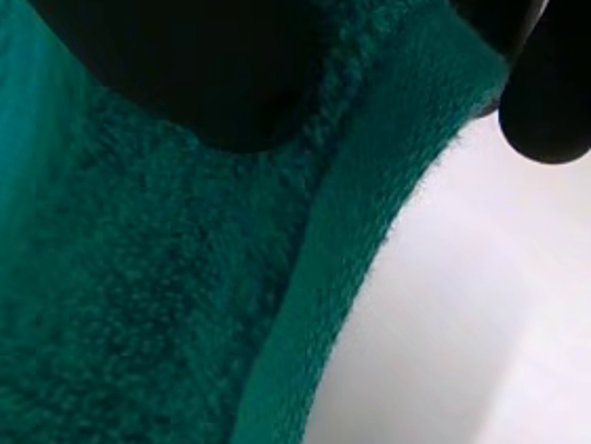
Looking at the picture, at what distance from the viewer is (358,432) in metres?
0.243

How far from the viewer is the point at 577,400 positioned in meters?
0.301

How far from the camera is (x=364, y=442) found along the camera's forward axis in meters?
0.241

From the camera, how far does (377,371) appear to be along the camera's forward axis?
0.266 meters

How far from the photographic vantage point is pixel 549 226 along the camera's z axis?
399 millimetres

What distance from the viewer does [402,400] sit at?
261 millimetres

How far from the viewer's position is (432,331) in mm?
293

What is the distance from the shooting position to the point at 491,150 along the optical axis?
434mm

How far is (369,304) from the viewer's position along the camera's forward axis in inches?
11.37
